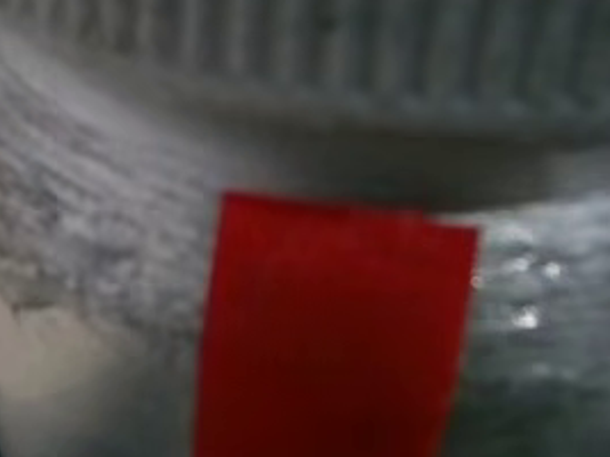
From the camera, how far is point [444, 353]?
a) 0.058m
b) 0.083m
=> a)
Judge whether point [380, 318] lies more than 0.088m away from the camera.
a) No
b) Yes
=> a)
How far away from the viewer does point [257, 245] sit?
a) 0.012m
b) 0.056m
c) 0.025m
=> b)
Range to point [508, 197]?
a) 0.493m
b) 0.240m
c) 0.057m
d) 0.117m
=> c)
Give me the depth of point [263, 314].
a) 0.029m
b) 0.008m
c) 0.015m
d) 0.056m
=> d)
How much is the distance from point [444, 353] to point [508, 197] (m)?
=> 0.010m
